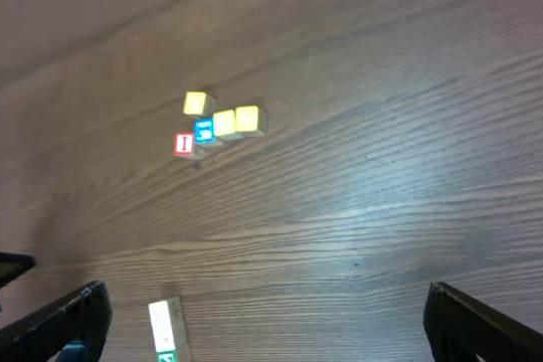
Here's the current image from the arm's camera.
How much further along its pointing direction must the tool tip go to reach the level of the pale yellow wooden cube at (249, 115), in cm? Around 32.8 centimetres forward.
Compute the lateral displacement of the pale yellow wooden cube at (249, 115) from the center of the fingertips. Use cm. From here, 2.2 centimetres to the left.
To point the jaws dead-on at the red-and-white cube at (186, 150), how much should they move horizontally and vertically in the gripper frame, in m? You'd move 0.108 metres to the left and 0.073 metres down.
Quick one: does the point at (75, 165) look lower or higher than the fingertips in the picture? The point at (75, 165) is higher in the picture.
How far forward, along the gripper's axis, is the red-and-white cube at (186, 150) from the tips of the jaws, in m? 0.339 metres ahead.
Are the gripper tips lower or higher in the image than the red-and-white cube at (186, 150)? In the image, the gripper tips appear lower than the red-and-white cube at (186, 150).
